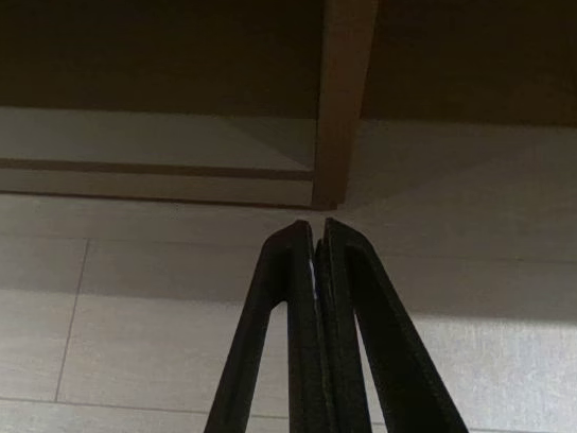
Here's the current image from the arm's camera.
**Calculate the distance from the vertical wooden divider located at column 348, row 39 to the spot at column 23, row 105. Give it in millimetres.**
A straight line from the vertical wooden divider located at column 348, row 39 to the spot at column 23, row 105 would be 409 mm long.

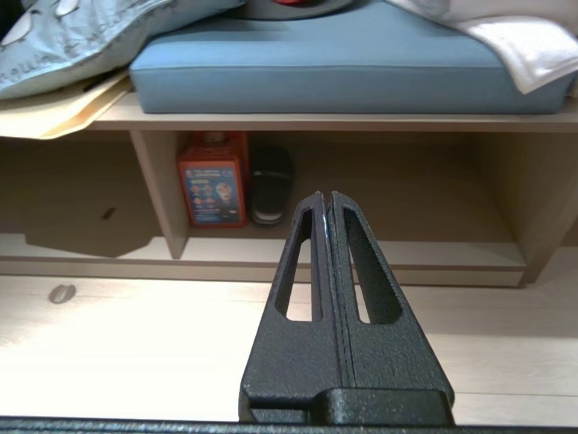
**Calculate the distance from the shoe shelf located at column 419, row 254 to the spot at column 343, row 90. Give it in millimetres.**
A straight line from the shoe shelf located at column 419, row 254 to the spot at column 343, row 90 would be 443 mm long.

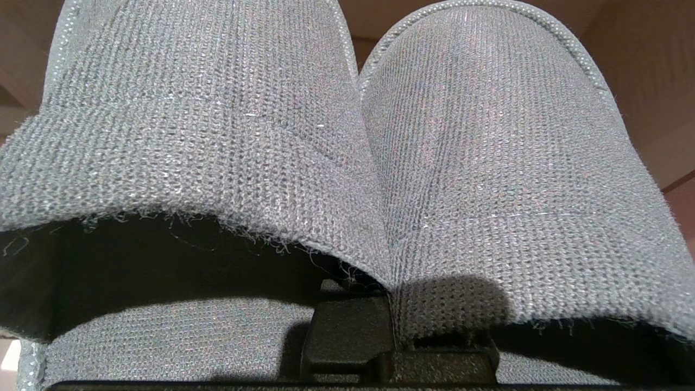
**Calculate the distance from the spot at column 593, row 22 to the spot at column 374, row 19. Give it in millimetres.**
A straight line from the spot at column 593, row 22 to the spot at column 374, row 19 would be 569 mm long.

